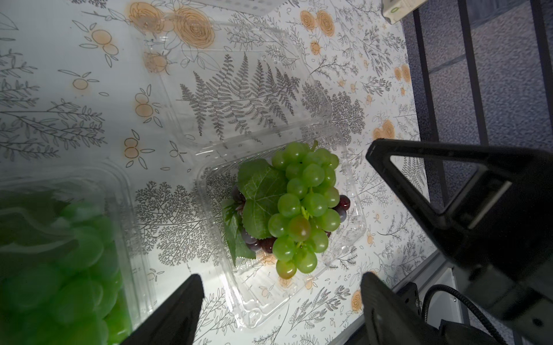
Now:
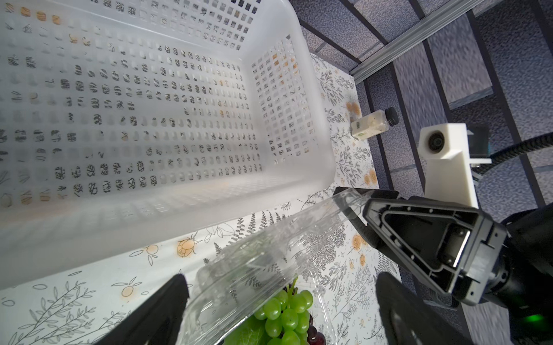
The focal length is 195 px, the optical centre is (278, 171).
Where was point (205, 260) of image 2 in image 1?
[182, 86]
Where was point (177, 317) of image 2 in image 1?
on the gripper
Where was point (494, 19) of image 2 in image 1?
out of view
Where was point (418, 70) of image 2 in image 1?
out of view
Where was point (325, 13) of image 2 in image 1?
out of view
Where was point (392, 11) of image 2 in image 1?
out of view
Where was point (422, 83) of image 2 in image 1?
out of view
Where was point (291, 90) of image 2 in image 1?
out of view
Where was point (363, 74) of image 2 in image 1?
out of view
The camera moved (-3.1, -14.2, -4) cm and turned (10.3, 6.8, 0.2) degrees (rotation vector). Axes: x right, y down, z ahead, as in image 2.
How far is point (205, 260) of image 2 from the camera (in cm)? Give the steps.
Same point in image 1: (182, 86)
Lens distortion: small, but non-square pixels can throw off triangulation
Depth ≈ 22.9 cm
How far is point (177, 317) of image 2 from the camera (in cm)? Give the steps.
Same point in image 1: it moves with the camera, so can't triangulate
Depth ≈ 8.5 cm
